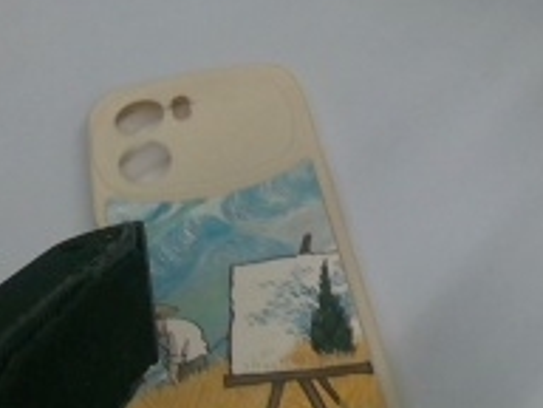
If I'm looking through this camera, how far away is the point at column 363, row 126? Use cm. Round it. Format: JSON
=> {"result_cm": 25}
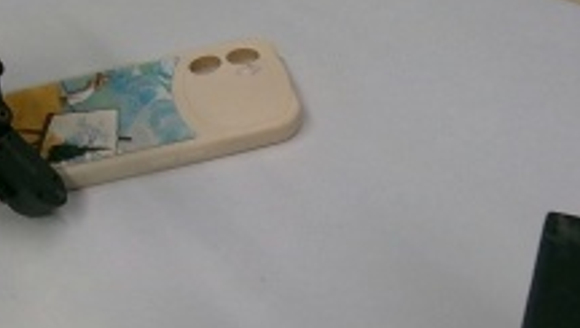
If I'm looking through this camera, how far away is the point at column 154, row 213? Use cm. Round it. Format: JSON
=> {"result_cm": 26}
